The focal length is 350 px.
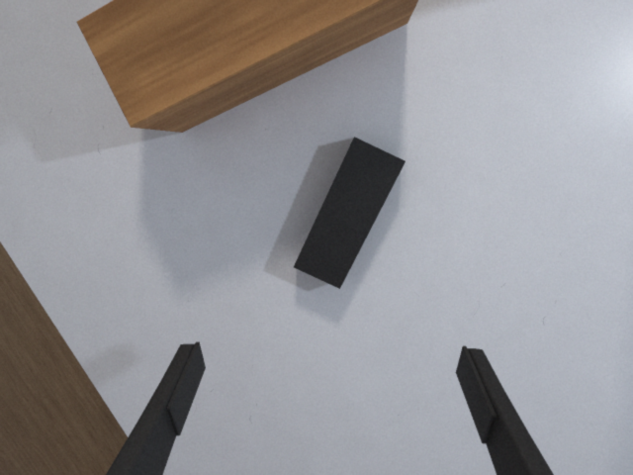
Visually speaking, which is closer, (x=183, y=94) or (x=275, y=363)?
(x=183, y=94)

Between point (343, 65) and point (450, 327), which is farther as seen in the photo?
point (450, 327)

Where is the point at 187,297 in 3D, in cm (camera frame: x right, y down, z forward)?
(-11.6, 5.4, 31.9)

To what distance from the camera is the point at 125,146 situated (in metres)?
0.29

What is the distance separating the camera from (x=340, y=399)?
331 mm

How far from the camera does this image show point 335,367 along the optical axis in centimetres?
32.4

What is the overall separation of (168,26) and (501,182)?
9.81 inches

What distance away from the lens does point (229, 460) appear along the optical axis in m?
0.36

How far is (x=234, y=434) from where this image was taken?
351mm

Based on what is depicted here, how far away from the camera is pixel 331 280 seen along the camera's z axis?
0.923ft

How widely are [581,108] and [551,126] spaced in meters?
0.02

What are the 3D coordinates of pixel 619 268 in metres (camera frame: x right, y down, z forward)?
(0.240, 0.025, 0.281)

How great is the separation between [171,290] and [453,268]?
24.5 cm

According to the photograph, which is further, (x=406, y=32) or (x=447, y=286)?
(x=447, y=286)

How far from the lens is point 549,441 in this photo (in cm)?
32.4

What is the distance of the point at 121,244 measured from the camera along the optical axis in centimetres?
31.2

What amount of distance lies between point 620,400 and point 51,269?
1.699 ft
